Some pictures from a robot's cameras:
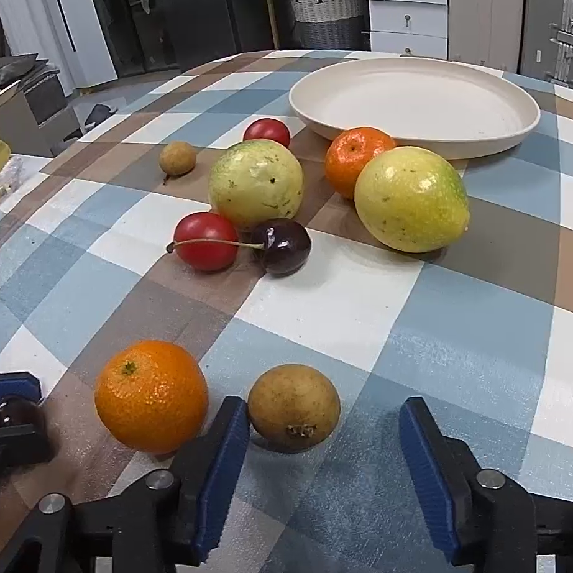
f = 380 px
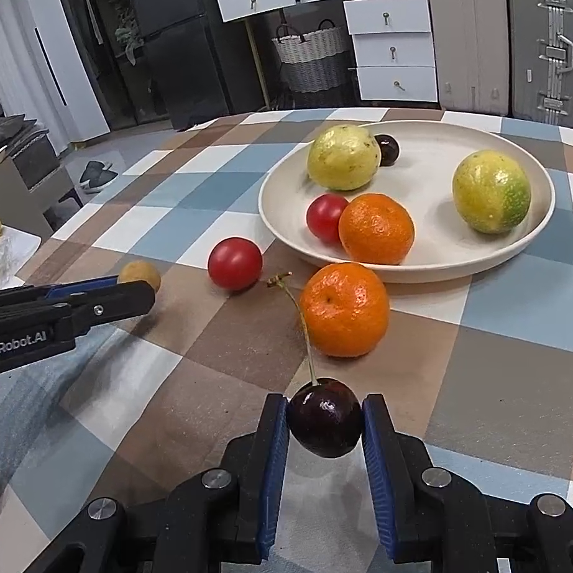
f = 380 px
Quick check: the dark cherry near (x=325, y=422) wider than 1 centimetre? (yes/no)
Yes.
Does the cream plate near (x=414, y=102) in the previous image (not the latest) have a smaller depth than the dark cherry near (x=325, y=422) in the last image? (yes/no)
No.
